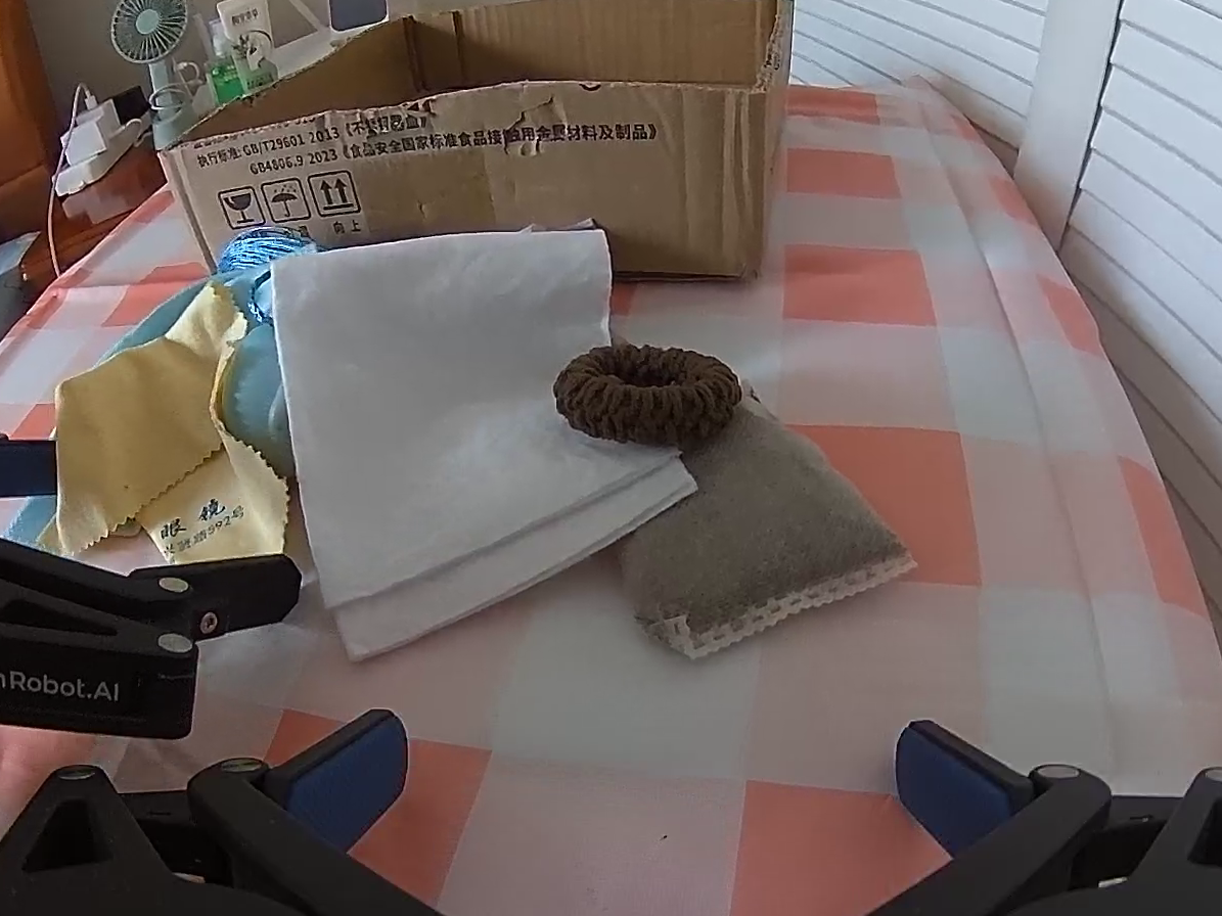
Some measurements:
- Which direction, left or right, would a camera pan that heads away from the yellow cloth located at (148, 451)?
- right
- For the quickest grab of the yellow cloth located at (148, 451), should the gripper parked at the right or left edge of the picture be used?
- left
